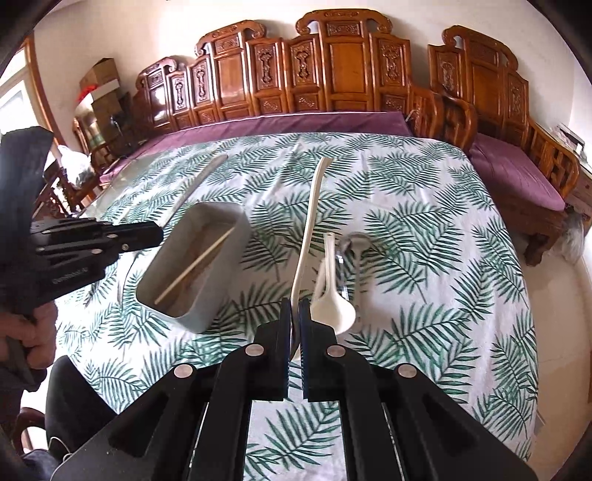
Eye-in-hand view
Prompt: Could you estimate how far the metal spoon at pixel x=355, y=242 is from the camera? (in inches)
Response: approx. 13.3 in

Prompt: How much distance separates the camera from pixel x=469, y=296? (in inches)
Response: approx. 9.8 in

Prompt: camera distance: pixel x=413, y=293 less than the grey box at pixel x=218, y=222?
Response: yep

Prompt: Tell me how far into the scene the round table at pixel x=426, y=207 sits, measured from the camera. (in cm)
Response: approx. 36.8 cm

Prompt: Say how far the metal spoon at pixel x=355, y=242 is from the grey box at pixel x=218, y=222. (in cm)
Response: approx. 24.9 cm

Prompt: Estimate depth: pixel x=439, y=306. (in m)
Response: approx. 0.254 m

